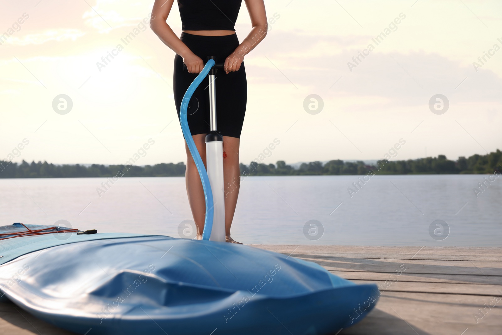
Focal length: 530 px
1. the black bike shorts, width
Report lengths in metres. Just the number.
0.37
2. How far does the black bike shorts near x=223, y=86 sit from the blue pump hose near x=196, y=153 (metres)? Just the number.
0.45
